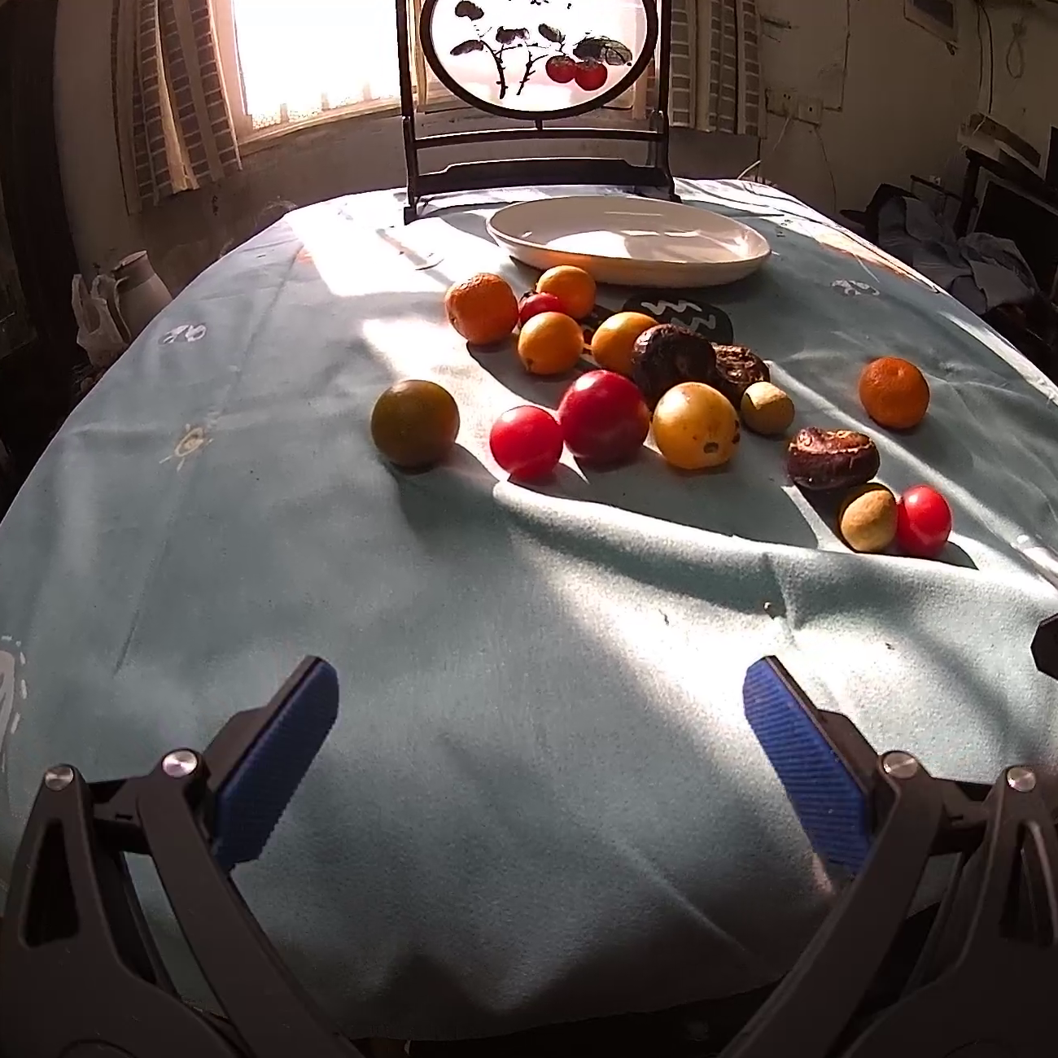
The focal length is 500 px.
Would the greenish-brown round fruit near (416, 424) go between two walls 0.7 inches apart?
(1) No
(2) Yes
1
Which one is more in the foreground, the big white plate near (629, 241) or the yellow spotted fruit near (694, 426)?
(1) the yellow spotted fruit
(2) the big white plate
1
